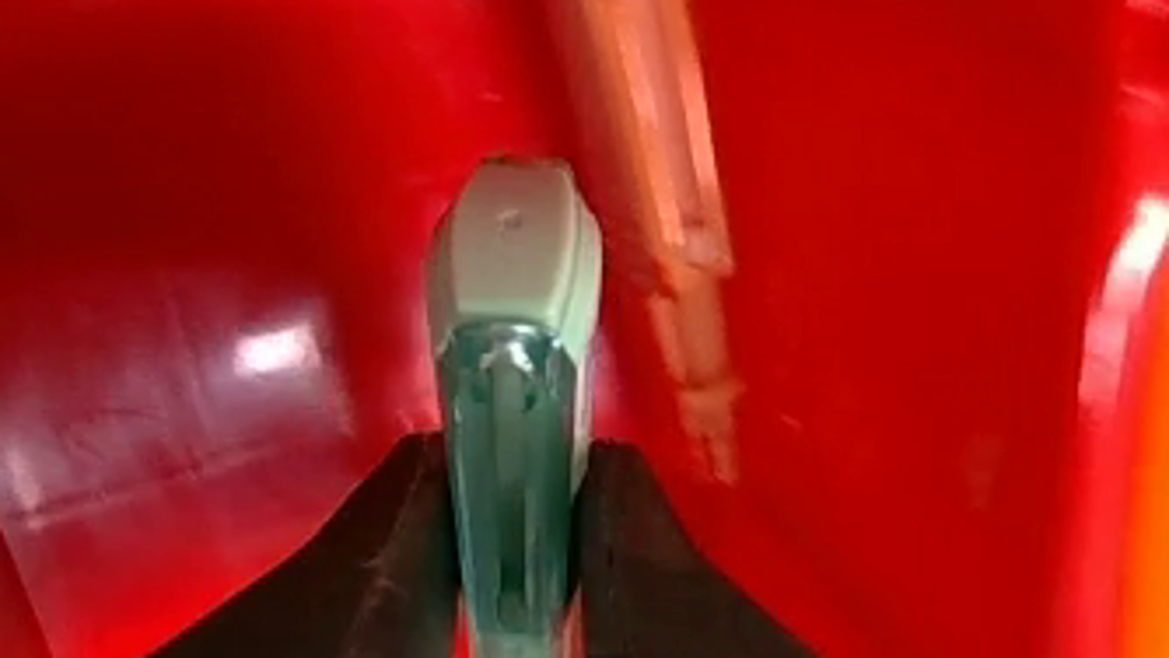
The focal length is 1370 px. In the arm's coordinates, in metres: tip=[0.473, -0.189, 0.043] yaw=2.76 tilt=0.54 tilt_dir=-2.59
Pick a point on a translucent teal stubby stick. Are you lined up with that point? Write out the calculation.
Translucent teal stubby stick: at (516, 243)
Where the gripper would land: (516, 466)
Offset right in the picture: about -0.005 m
Offset up in the picture: about 0.035 m
Picture right, in the arm's axes = (cos(yaw), sin(yaw)) = (cos(2.76), sin(2.76)) = (-0.928, 0.372)
Picture up, in the arm's axes = (-sin(yaw), cos(yaw)) = (-0.372, -0.928)
Move = offset right * picture right + offset up * picture up = -0.005 * (-0.928, 0.372) + 0.035 * (-0.372, -0.928) = (-0.008, -0.034) m
New position = tip + move = (0.473, -0.189) + (-0.008, -0.034) = (0.465, -0.223) m
Distance to move = sqrt((-0.008)^2 + (-0.034)^2) = 0.035 m
Lined up (within 0.02 m)? 0.035 >= 0.02, so no
